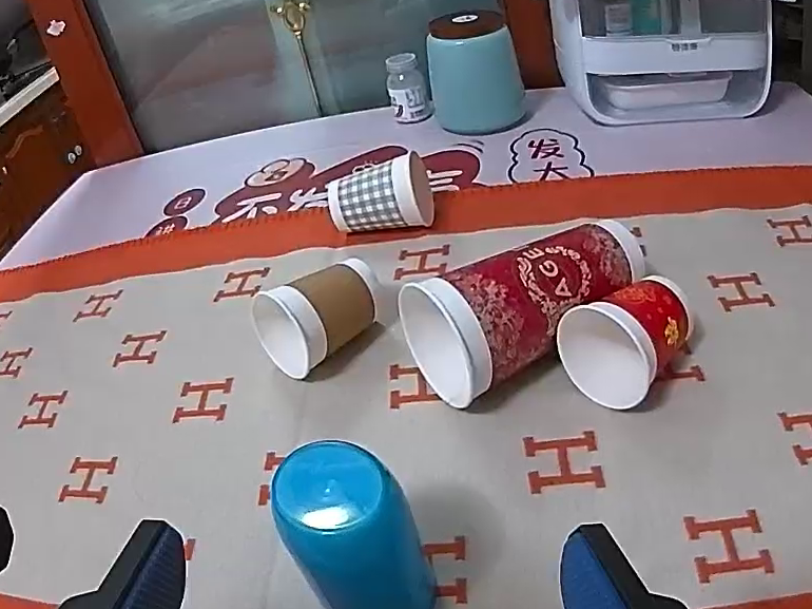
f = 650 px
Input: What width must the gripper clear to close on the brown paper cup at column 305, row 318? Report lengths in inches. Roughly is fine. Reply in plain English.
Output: In reality, the brown paper cup at column 305, row 318 is 2 in wide.
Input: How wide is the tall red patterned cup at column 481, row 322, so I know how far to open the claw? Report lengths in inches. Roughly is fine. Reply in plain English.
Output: The tall red patterned cup at column 481, row 322 has a width of 3 in.
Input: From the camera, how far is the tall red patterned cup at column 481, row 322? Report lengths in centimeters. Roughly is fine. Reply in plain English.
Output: The tall red patterned cup at column 481, row 322 lies at roughly 39 cm from the camera.
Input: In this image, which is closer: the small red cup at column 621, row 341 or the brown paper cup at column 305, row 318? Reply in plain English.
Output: In this photo, of the small red cup at column 621, row 341 and the brown paper cup at column 305, row 318, the one closer to the camera is the small red cup.
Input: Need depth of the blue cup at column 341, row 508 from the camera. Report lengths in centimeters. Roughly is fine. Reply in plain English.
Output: The range from the camera to the blue cup at column 341, row 508 is 28 cm.
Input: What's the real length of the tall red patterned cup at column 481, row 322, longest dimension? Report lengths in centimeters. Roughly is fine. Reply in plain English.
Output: At its longest, the tall red patterned cup at column 481, row 322 measures roughly 18 cm.
